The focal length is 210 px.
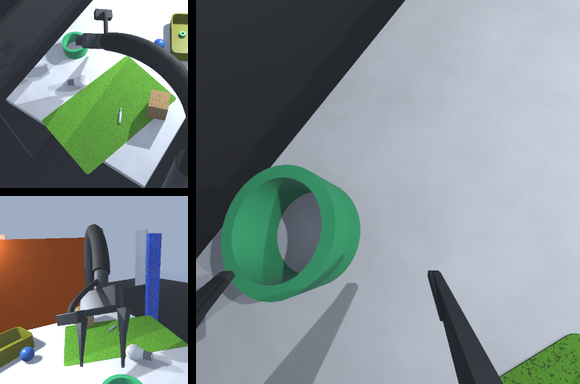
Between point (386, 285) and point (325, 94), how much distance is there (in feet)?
1.117

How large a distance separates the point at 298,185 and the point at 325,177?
3.1 cm

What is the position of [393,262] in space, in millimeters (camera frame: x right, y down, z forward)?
(4, 57, 168)

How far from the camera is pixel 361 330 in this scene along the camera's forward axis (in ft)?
0.529

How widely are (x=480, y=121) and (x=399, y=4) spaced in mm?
351

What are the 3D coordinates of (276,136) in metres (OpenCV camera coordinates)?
(-0.188, -0.092, 0.342)

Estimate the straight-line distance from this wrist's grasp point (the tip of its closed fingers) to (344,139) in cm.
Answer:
13.8

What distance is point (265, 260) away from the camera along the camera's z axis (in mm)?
170

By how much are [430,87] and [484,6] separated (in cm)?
9.6

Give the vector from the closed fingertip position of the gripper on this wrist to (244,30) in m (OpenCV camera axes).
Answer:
(-0.135, -0.226, 0.123)

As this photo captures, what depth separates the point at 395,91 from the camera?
0.205 m

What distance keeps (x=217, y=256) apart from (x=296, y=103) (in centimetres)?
24.9

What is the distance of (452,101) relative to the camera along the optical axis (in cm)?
18.9

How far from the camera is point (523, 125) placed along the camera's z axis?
171 mm

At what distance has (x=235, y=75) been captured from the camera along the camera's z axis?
0.809 ft

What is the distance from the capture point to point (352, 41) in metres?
0.349

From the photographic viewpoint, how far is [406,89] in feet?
0.664

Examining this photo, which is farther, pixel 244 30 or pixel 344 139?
pixel 244 30

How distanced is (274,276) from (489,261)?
6.39 inches

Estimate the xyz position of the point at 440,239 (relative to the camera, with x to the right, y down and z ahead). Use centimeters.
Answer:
(4.0, 3.7, 16.5)

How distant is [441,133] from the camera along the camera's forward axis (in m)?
0.184
